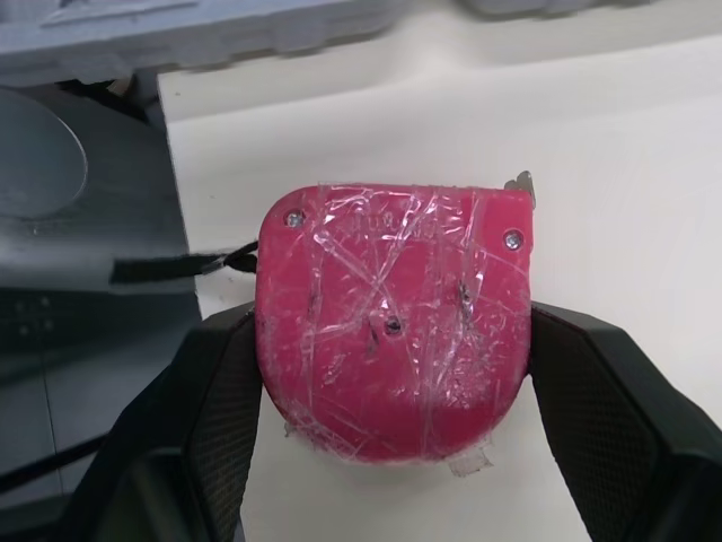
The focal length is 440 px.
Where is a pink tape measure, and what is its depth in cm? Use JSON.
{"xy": [395, 304], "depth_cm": 8.6}
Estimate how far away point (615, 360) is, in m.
0.068
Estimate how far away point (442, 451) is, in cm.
8.4
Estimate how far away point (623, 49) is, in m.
0.127
